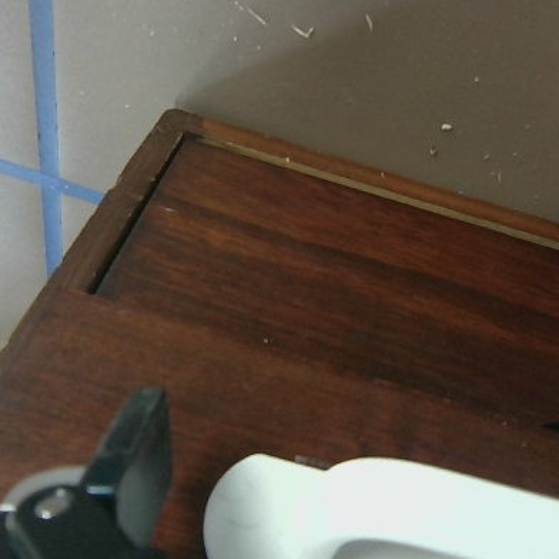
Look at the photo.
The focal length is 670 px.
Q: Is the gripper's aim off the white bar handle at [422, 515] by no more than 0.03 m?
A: no
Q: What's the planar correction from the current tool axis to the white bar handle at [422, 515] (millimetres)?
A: right: 16 mm and down: 41 mm
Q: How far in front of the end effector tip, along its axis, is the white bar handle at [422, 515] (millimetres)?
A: 11 mm
